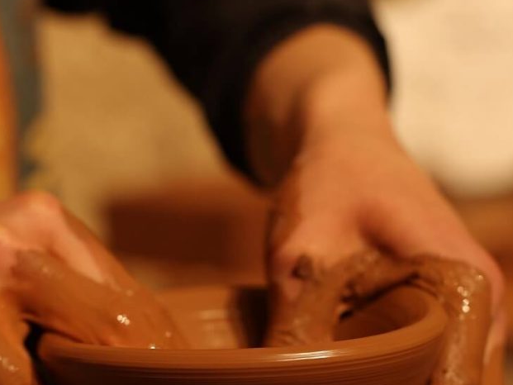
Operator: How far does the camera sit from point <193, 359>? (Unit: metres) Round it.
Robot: 0.61 m
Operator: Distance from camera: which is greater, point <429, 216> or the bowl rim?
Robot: point <429, 216>
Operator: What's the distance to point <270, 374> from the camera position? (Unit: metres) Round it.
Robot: 0.61 m
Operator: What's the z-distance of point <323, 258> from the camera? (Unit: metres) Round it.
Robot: 0.73 m
